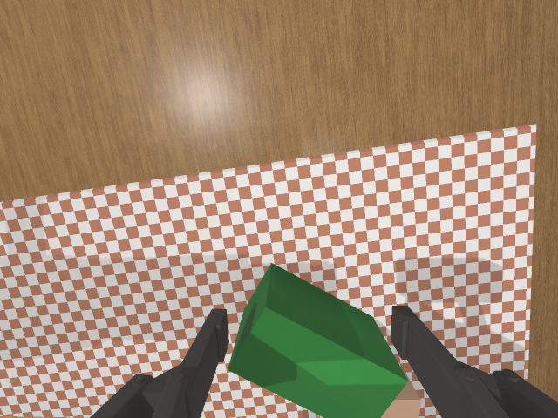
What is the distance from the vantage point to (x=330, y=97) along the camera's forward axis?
95.7cm

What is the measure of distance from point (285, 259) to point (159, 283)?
0.11m

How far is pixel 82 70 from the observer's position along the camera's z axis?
95.8 cm

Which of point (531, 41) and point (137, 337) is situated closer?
point (137, 337)

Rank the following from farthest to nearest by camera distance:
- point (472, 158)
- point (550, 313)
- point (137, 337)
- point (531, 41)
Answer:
point (550, 313), point (531, 41), point (137, 337), point (472, 158)

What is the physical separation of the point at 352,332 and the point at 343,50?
1.00 m

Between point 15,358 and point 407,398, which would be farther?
point 15,358

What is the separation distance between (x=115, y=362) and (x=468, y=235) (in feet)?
1.04

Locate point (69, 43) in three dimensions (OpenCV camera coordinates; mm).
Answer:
(-746, -588, 943)

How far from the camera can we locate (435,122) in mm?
965

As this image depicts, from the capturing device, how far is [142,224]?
0.690ft

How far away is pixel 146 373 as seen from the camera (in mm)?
236

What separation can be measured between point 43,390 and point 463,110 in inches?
49.11

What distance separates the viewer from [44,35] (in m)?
0.94

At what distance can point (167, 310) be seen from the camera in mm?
224

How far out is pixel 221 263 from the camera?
215 mm

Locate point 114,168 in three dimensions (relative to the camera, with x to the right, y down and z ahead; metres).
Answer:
(-0.634, -0.156, 1.022)
